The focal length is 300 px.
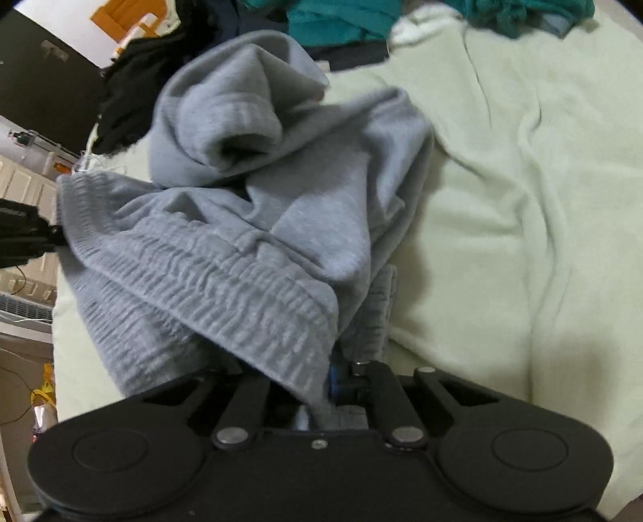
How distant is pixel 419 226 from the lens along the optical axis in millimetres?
244

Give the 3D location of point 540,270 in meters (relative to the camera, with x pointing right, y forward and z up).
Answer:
(0.172, 0.192, 0.004)

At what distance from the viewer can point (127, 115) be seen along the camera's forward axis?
0.499 metres

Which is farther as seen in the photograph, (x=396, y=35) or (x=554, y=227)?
(x=396, y=35)

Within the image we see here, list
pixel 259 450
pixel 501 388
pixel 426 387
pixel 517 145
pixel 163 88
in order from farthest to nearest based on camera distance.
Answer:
pixel 163 88 > pixel 517 145 > pixel 501 388 > pixel 426 387 > pixel 259 450

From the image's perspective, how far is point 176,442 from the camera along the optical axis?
0.049 metres

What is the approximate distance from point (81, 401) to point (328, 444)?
62.0 cm

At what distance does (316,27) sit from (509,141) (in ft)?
1.042

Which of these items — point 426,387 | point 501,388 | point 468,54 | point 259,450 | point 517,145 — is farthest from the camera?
point 468,54

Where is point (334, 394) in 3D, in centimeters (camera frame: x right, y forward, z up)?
(0.4, 9.1, -3.8)

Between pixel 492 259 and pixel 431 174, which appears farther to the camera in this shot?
pixel 431 174

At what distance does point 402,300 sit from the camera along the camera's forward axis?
0.232 m

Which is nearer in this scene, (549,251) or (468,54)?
(549,251)

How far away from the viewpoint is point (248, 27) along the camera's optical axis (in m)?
0.387

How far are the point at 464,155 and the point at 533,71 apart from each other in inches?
7.54

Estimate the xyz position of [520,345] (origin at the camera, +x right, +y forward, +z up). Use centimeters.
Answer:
(14.9, 18.6, -5.2)

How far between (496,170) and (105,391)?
1.956 ft

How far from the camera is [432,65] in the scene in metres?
0.288

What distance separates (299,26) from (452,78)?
0.801 feet

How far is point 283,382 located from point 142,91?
702 millimetres

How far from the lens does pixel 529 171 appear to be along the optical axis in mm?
213

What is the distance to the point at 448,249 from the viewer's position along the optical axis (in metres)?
0.229

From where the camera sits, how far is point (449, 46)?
285mm
